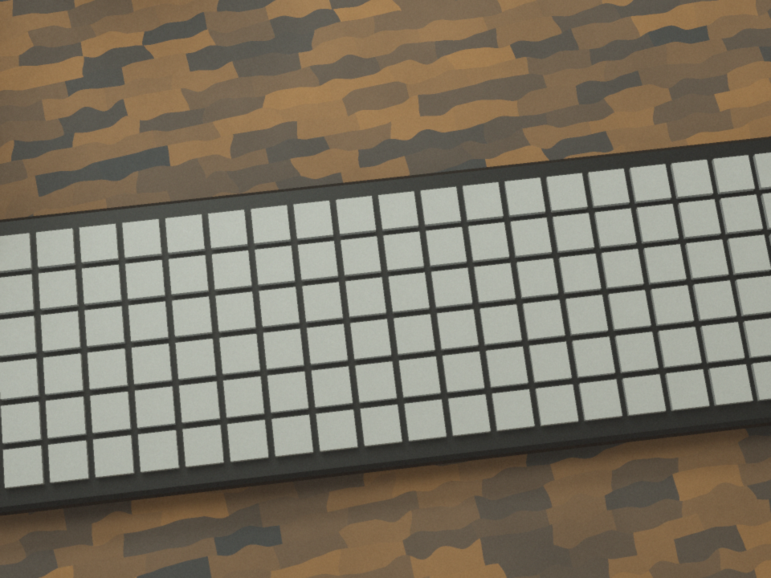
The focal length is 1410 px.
Prompt: Checking: how far is the spot at pixel [739, 67] from my camera right now, in mm? Roughly is fine.
Response: Looks like 667 millimeters.

Prompt: Length of the straight line joining the keyboard at pixel [384, 324] and the spot at pixel [319, 98], in mm? Roughly is fine.
Response: Close to 118 millimeters.

Prompt: What's the distance to the keyboard at pixel [384, 324] from the camera position, in mm? Roughly is fine.
Response: The keyboard at pixel [384, 324] sits about 613 millimeters away.

Prompt: Give me the range from the camera to the spot at pixel [332, 289]. In mm, please. Roughly is fine.
Response: The spot at pixel [332, 289] sits about 617 millimeters away.

Prompt: I'm checking: the spot at pixel [57, 235] further than 290 millimeters from the camera? Reply YES or NO.
Response: YES.

